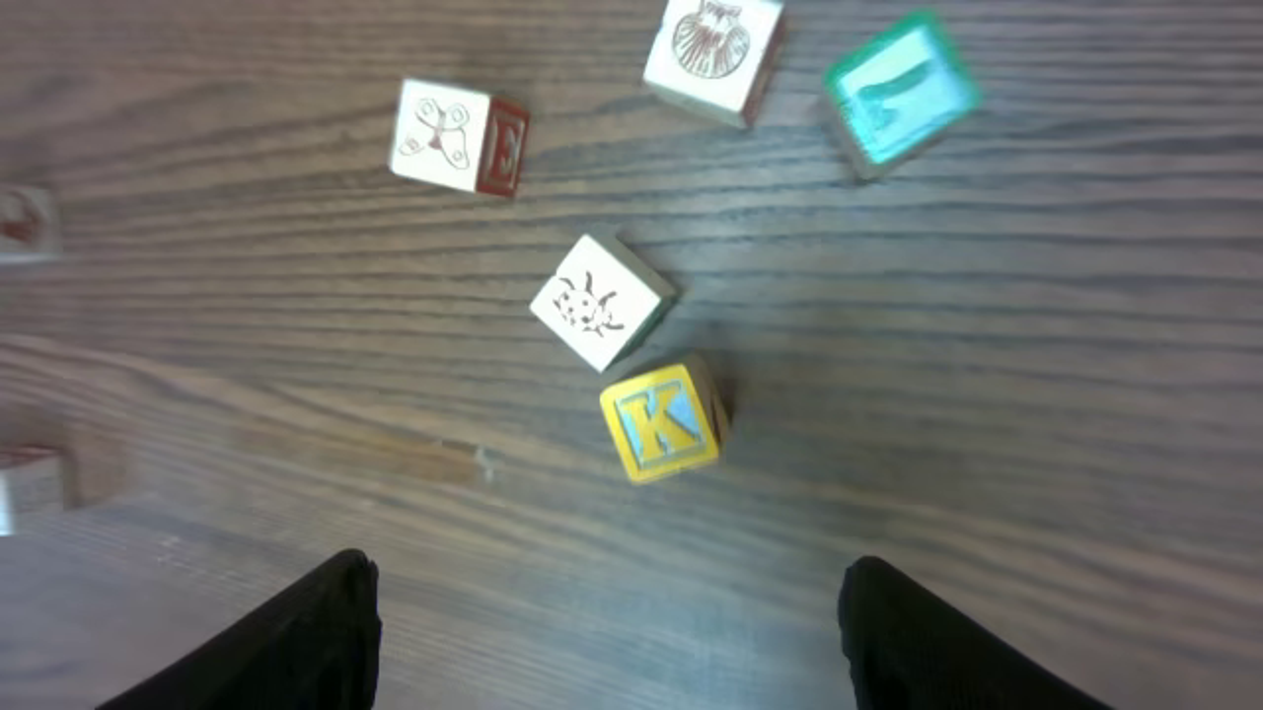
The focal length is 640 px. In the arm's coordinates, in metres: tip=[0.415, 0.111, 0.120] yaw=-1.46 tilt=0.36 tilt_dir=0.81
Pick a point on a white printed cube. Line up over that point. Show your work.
White printed cube: pixel (602, 302)
Going straight down, the gripper lands at: (705, 424)
Gap right in the picture ~ -0.032 m
Gap up in the picture ~ 0.034 m
Picture right, in the arm's axes = (cos(yaw), sin(yaw)) = (cos(-1.46), sin(-1.46)) = (0.111, -0.994)
Picture up, in the arm's axes = (-sin(yaw), cos(yaw)) = (0.994, 0.111)
Move = gap right * picture right + gap up * picture up = -0.032 * (0.111, -0.994) + 0.034 * (0.994, 0.111) = (0.030, 0.036) m
New position = tip + move = (0.415, 0.111) + (0.030, 0.036) = (0.445, 0.147) m
Distance to move = sqrt(0.030**2 + 0.036**2) = 0.047 m
Lined up already (within 0.02 m)? 0.047 >= 0.02, so no
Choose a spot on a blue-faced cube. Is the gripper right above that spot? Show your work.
Blue-faced cube: pixel (900, 89)
Going straight down, the gripper lands at: (705, 424)
Gap right in the picture ~ 0.046 m
Gap up in the picture ~ 0.090 m
Picture right, in the arm's axes = (cos(yaw), sin(yaw)) = (cos(-1.46), sin(-1.46)) = (0.111, -0.994)
Picture up, in the arm's axes = (-sin(yaw), cos(yaw)) = (0.994, 0.111)
Move = gap right * picture right + gap up * picture up = 0.046 * (0.111, -0.994) + 0.090 * (0.994, 0.111) = (0.095, -0.036) m
New position = tip + move = (0.415, 0.111) + (0.095, -0.036) = (0.510, 0.075) m
Distance to move = sqrt(0.095**2 + (-0.036)**2) = 0.102 m
Lined up (within 0.02 m)? 0.102 >= 0.02, so no
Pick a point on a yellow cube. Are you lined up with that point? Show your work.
Yellow cube: pixel (664, 407)
Going straight down, the gripper lands at: (705, 424)
Gap right in the picture ~ -0.013 m
Gap up in the picture ~ 0.003 m
Picture right, in the arm's axes = (cos(yaw), sin(yaw)) = (cos(-1.46), sin(-1.46)) = (0.111, -0.994)
Picture up, in the arm's axes = (-sin(yaw), cos(yaw)) = (0.994, 0.111)
Move = gap right * picture right + gap up * picture up = -0.013 * (0.111, -0.994) + 0.003 * (0.994, 0.111) = (0.002, 0.013) m
New position = tip + move = (0.415, 0.111) + (0.002, 0.013) = (0.417, 0.124) m
Distance to move = sqrt(0.002**2 + 0.013**2) = 0.013 m
Lined up (within 0.02 m)? 0.013 < 0.02, so yes
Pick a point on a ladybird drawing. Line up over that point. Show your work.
Ladybird drawing: pixel (713, 38)
Going straight down, the gripper lands at: (705, 424)
Gap right in the picture ~ -0.001 m
Gap up in the picture ~ 0.107 m
Picture right, in the arm's axes = (cos(yaw), sin(yaw)) = (cos(-1.46), sin(-1.46)) = (0.111, -0.994)
Picture up, in the arm's axes = (-sin(yaw), cos(yaw)) = (0.994, 0.111)
Move = gap right * picture right + gap up * picture up = -0.001 * (0.111, -0.994) + 0.107 * (0.994, 0.111) = (0.106, 0.013) m
New position = tip + move = (0.415, 0.111) + (0.106, 0.013) = (0.521, 0.124) m
Distance to move = sqrt(0.106**2 + 0.013**2) = 0.107 m
Lined up already (within 0.02 m)? 0.107 >= 0.02, so no
